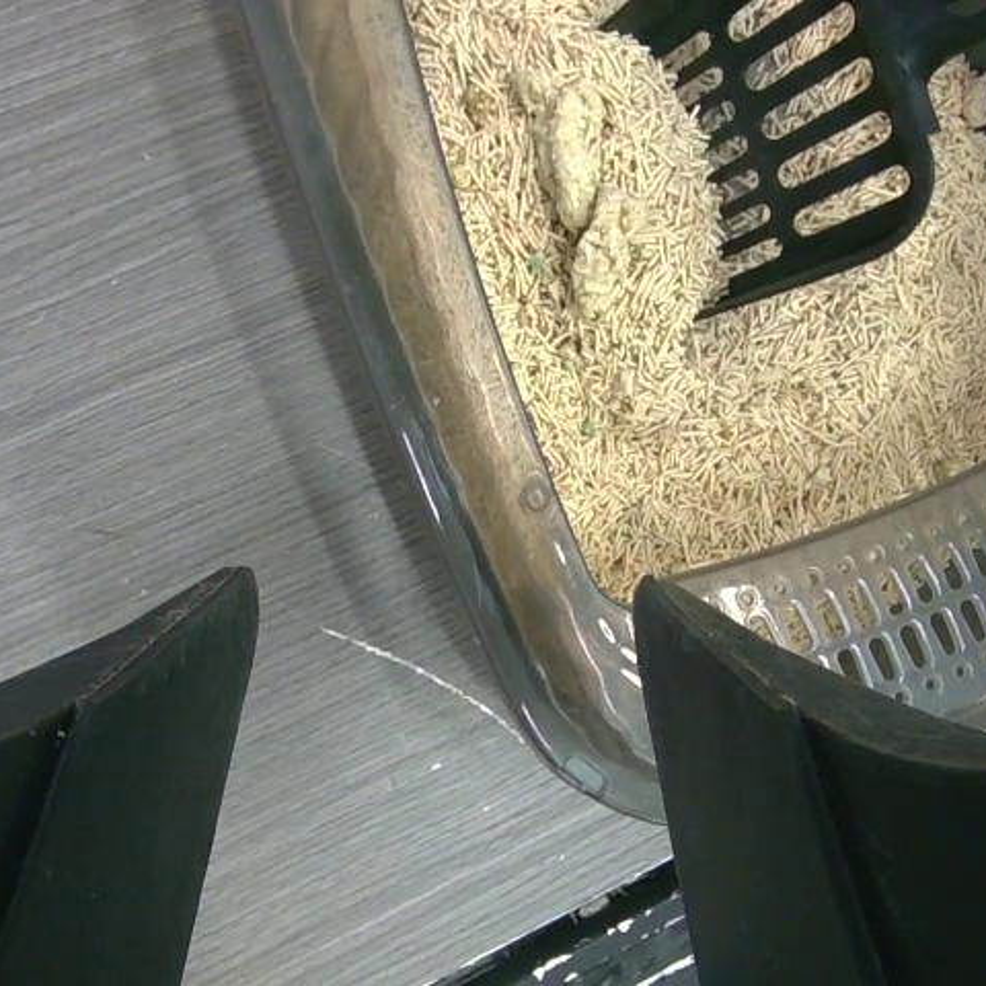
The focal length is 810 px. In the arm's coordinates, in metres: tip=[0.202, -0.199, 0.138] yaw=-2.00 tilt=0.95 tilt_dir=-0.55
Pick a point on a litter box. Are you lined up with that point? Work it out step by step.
Litter box: at (962, 600)
Going straight down, the gripper lands at: (384, 569)
Offset right in the image ≈ 0.156 m
Offset up in the image ≈ -0.007 m
Image right, in the arm's axes = (cos(yaw), sin(yaw)) = (cos(-2.00), sin(-2.00)) = (-0.416, -0.909)
Image up, in the arm's axes = (-sin(yaw), cos(yaw)) = (0.909, -0.416)
Move = offset right × image right + offset up × image up = 0.156 × (-0.416, -0.909) + (-0.007) × (0.909, -0.416) = (-0.071, -0.139) m
Goal = tip + move = (0.202, -0.199) + (-0.071, -0.139) = (0.131, -0.338) m
Distance to move = √((-0.071)² + (-0.139)²) = 0.156 m
Lined up (within 0.02 m)? 0.156 ≥ 0.02, so no
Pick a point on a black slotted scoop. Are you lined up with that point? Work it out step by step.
Black slotted scoop: at (902, 40)
Going straight down, the gripper lands at: (384, 569)
Offset right in the image ≈ 0.122 m
Offset up in the image ≈ 0.137 m
Image right, in the arm's axes = (cos(yaw), sin(yaw)) = (cos(-2.00), sin(-2.00)) = (-0.416, -0.909)
Image up, in the arm's axes = (-sin(yaw), cos(yaw)) = (0.909, -0.416)
Move = offset right × image right + offset up × image up = 0.122 × (-0.416, -0.909) + 0.137 × (0.909, -0.416) = (0.074, -0.168) m
Goal = tip + move = (0.202, -0.199) + (0.074, -0.168) = (0.276, -0.367) m
Distance to move = √(0.074² + (-0.168)²) = 0.184 m
Lined up (within 0.02 m)? 0.184 ≥ 0.02, so no
